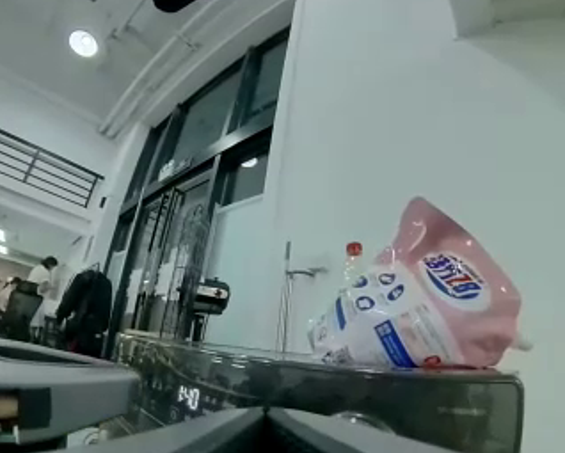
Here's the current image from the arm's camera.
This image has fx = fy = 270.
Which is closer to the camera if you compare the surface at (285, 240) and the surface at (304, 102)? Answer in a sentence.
In this photo, of the surface at (285, 240) and the surface at (304, 102), the one closer to the camera is the surface at (285, 240).
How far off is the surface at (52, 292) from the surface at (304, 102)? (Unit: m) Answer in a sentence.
Taking depth into account, the surface at (304, 102) and the surface at (52, 292) are 4.75 meters apart.
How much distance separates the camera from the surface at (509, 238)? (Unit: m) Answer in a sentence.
In camera coordinates, the surface at (509, 238) has a depth of 0.71 meters.
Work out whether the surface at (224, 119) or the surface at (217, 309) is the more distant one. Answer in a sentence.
When the surface at (224, 119) and the surface at (217, 309) are compared by camera distance, the farther is the surface at (224, 119).
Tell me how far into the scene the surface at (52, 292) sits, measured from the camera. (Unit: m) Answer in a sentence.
By my estimate, the surface at (52, 292) is 3.53 meters from the camera.
